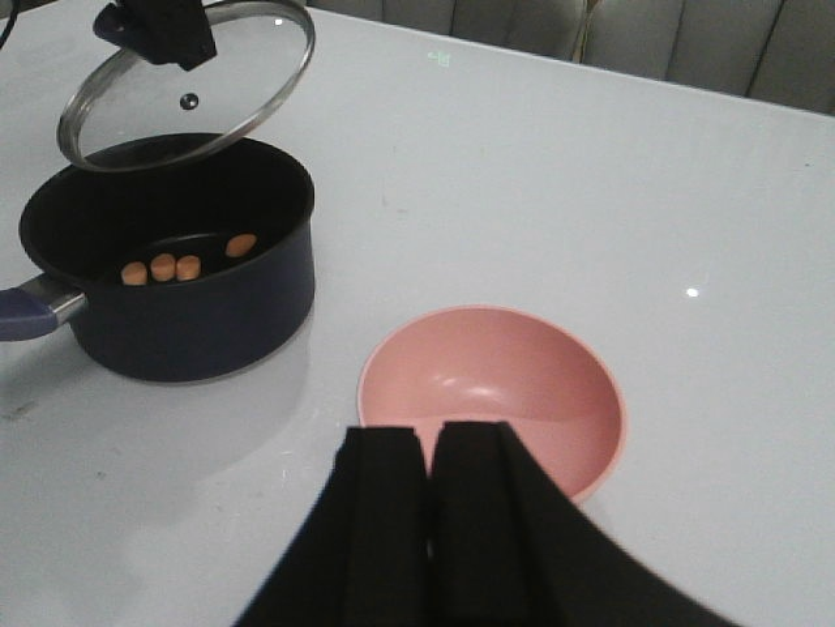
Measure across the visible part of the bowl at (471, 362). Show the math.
Actual size: about 13.4 cm
Edge pixels: (366, 363), (625, 425)
Size in the image = sqrt((625 - 366)^2 + (425 - 363)^2) = 266 px
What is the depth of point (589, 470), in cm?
31.5
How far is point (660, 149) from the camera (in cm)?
65.1
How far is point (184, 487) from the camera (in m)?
0.346
